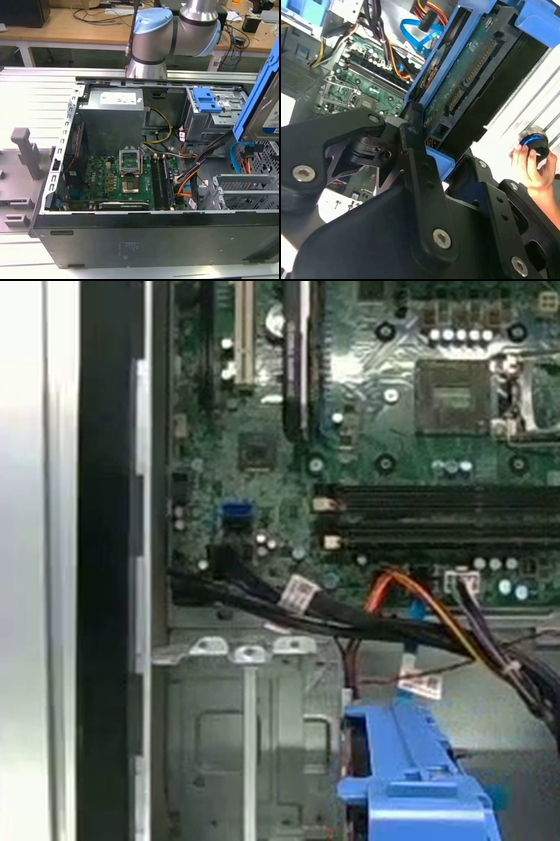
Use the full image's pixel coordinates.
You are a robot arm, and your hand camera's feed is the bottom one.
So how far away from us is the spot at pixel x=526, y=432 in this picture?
Roughly 47.3 centimetres from the viewpoint.
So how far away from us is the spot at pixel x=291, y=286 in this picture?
Roughly 42.0 centimetres from the viewpoint.
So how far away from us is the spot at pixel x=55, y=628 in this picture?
Roughly 51.2 centimetres from the viewpoint.
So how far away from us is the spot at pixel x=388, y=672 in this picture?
Roughly 43.6 centimetres from the viewpoint.
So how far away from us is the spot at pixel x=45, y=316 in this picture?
Roughly 52.0 centimetres from the viewpoint.
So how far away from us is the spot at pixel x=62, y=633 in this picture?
Roughly 51.1 centimetres from the viewpoint.
